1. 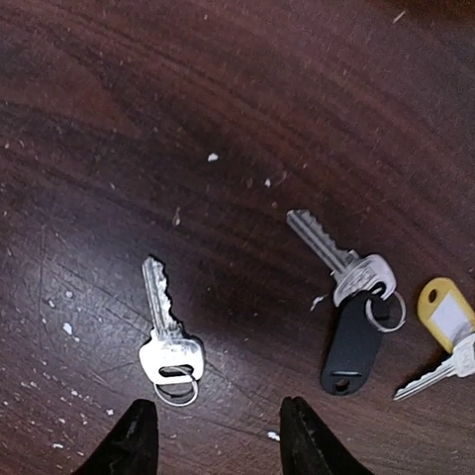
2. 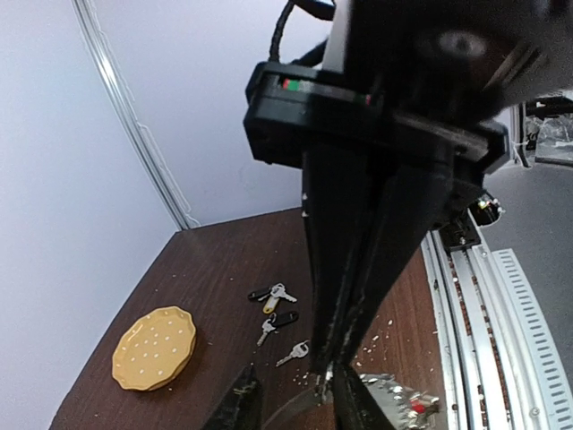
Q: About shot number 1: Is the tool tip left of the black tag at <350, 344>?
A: Yes.
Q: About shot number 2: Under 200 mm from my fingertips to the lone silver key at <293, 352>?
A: No.
